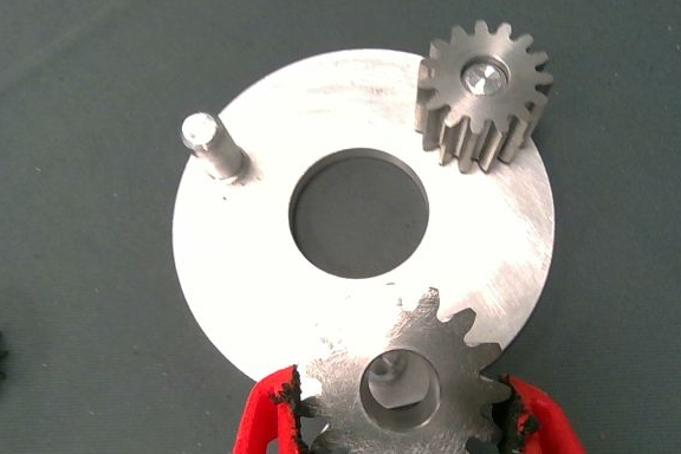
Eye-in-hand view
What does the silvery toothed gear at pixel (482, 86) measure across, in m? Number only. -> 0.040
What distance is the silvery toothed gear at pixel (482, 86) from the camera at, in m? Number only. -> 0.141
